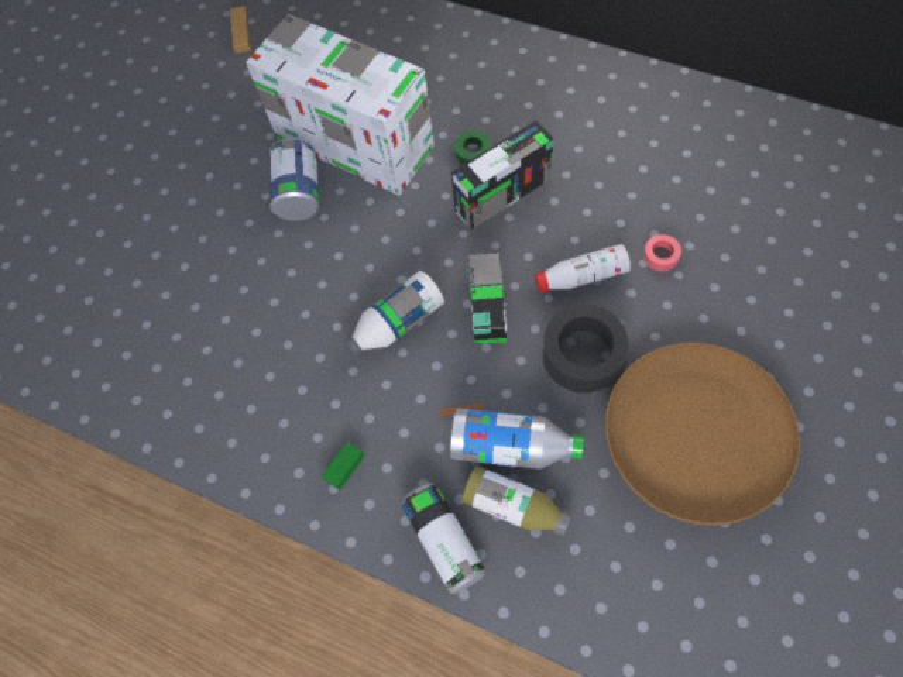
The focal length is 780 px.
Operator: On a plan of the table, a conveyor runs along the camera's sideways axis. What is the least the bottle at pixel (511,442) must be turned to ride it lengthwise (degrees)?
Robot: 8 degrees
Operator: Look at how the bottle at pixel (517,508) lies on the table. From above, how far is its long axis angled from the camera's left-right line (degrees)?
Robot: 24 degrees
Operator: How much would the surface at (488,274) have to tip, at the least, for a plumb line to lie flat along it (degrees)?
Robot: 90 degrees
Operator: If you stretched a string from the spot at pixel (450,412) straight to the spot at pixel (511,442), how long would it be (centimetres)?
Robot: 12.0 cm
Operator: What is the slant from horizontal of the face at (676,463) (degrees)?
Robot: 0 degrees
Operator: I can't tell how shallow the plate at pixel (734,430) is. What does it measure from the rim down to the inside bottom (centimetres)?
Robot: 3.2 cm
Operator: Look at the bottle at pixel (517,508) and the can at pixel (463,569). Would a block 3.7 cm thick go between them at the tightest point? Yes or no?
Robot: No
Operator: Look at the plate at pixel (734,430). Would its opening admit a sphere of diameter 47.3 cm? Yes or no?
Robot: No
